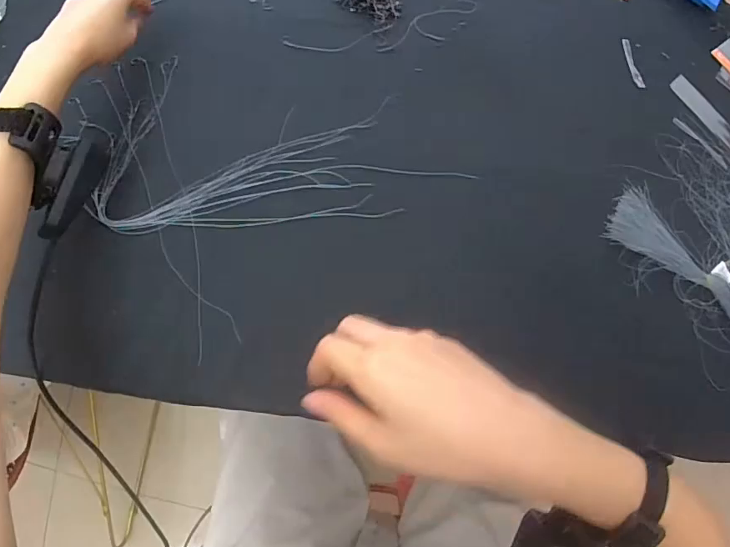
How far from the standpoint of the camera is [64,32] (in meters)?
0.284

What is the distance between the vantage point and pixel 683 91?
1.445 ft

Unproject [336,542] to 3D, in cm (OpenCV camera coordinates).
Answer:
(-2.0, 26.2, 45.4)

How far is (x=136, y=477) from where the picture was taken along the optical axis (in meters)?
0.941

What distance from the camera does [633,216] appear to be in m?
0.383

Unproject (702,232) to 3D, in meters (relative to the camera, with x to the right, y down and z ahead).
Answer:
(0.306, -0.051, 0.388)

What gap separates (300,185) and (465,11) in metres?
0.264

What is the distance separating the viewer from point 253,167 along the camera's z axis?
14.76 inches

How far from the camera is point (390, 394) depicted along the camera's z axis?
22.8cm

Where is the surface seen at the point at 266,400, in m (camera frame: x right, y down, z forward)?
(-0.064, 0.083, 0.325)

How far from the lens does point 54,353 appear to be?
317 millimetres

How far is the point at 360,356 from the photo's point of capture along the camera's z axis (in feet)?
0.807

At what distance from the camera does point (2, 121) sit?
0.775 feet
